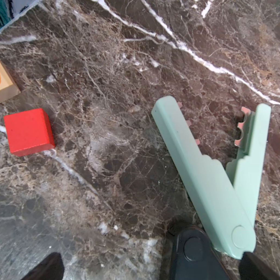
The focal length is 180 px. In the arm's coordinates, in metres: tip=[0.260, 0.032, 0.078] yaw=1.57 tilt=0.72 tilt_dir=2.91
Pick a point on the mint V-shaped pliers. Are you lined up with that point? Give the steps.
Mint V-shaped pliers: pixel (212, 175)
Where the gripper would land if lowered vertically: (134, 238)
Error right in the picture: about 0.062 m
Error up in the picture: about 0.050 m
Picture right, in the arm's axes = (cos(yaw), sin(yaw)) = (cos(1.57), sin(1.57)) = (0.001, 1.000)
Picture up, in the arm's axes = (-sin(yaw), cos(yaw)) = (-1.000, 0.001)
Move = error right * picture right + error up * picture up = 0.062 * (0.001, 1.000) + 0.050 * (-1.000, 0.001) = (-0.050, 0.062) m
Goal = tip + move = (0.260, 0.032) + (-0.050, 0.062) = (0.210, 0.094) m
Length of the move = sqrt((-0.050)^2 + 0.062^2) = 0.080 m
Lined up (within 0.02 m)? 0.080 >= 0.02, so no
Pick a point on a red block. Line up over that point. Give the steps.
Red block: pixel (29, 131)
Where the gripper would land if lowered vertically: (134, 238)
Error right in the picture: about -0.088 m
Error up in the picture: about 0.081 m
Picture right, in the arm's axes = (cos(yaw), sin(yaw)) = (cos(1.57), sin(1.57)) = (0.001, 1.000)
Picture up, in the arm's axes = (-sin(yaw), cos(yaw)) = (-1.000, 0.001)
Move = error right * picture right + error up * picture up = -0.088 * (0.001, 1.000) + 0.081 * (-1.000, 0.001) = (-0.081, -0.088) m
Goal = tip + move = (0.260, 0.032) + (-0.081, -0.088) = (0.179, -0.056) m
Length of the move = sqrt((-0.081)^2 + (-0.088)^2) = 0.120 m
Lined up already (within 0.02 m)? 0.120 >= 0.02, so no
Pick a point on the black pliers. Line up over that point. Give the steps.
Black pliers: pixel (192, 277)
Where the gripper would land if lowered vertically: (134, 238)
Error right in the picture: about 0.040 m
Error up in the picture: about -0.022 m
Picture right, in the arm's axes = (cos(yaw), sin(yaw)) = (cos(1.57), sin(1.57)) = (0.001, 1.000)
Picture up, in the arm's axes = (-sin(yaw), cos(yaw)) = (-1.000, 0.001)
Move = error right * picture right + error up * picture up = 0.040 * (0.001, 1.000) + (-0.022) * (-1.000, 0.001) = (0.022, 0.040) m
Goal = tip + move = (0.260, 0.032) + (0.022, 0.040) = (0.282, 0.072) m
Length of the move = sqrt(0.022^2 + 0.040^2) = 0.046 m
Lined up already (within 0.02 m)? 0.046 >= 0.02, so no
